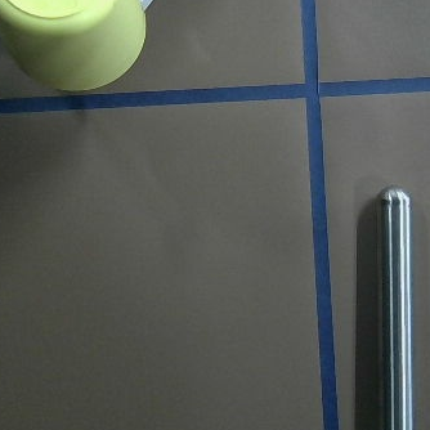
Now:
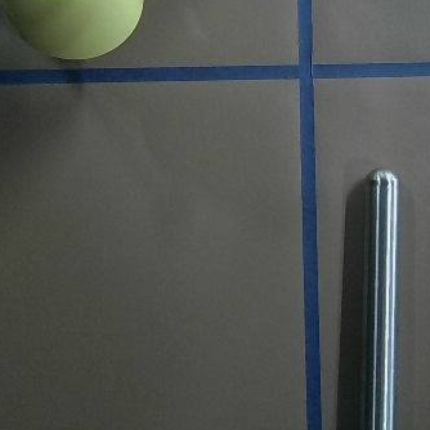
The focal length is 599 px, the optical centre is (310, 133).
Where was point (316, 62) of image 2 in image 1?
[322, 80]
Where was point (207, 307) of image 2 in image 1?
[220, 333]
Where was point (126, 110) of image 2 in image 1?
[131, 135]
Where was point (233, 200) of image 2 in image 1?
[242, 223]
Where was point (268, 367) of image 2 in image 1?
[283, 392]
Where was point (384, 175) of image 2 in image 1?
[395, 194]
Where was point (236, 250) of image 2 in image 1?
[247, 274]
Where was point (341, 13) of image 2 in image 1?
[346, 29]
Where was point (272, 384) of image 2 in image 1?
[288, 409]
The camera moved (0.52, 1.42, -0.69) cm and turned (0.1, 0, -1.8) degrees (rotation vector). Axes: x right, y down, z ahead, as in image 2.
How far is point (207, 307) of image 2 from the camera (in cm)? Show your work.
Match in image 1: (220, 333)
Lens distortion: small
Corrected for the turn = (220, 333) rotated by (-0.1, 0, 1.8) degrees = (214, 331)
Parallax in y = 331 - 307 = 24 px
Pixels from centre = 331 - 133 = 198 px
Depth = (focal length * move down - pixels from centre * move ahead) / parallax = (599 * 1.42 - 198 * (-0.69)) / 24 = (850.58 - (-136.62)) / 24 = 987.2 / 24 = 41.1 cm
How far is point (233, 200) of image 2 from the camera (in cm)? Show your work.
Match in image 1: (242, 223)
Lens distortion: small
Corrected for the turn = (242, 223) rotated by (-0.1, 0, 1.8) degrees = (239, 222)
Parallax in y = 222 - 200 = 22 px
Pixels from centre = 222 - 133 = 89 px
Depth = (focal length * move down - pixels from centre * move ahead) / parallax = (599 * 1.42 - 89 * (-0.69)) / 22 = (850.58 - (-61.41)) / 22 = 911.99 / 22 = 41.5 cm
